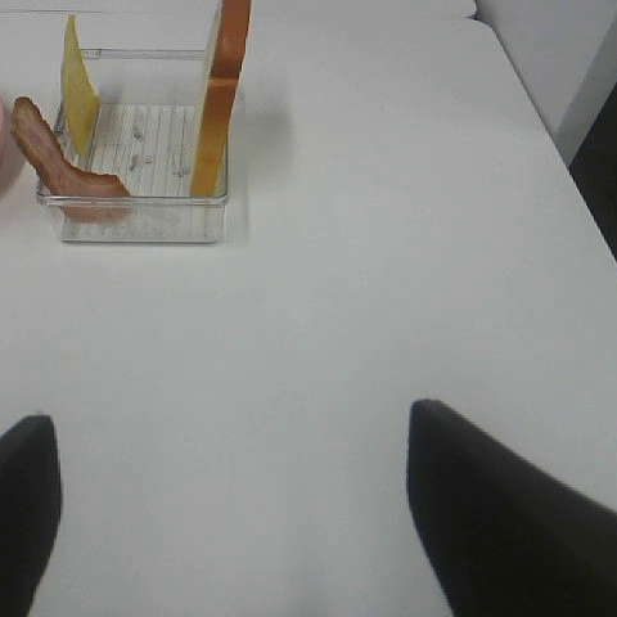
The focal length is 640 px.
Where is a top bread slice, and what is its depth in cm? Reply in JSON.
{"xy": [229, 31], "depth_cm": 41.6}
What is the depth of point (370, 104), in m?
0.584
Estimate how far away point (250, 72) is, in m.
0.615
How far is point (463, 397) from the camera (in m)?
0.391
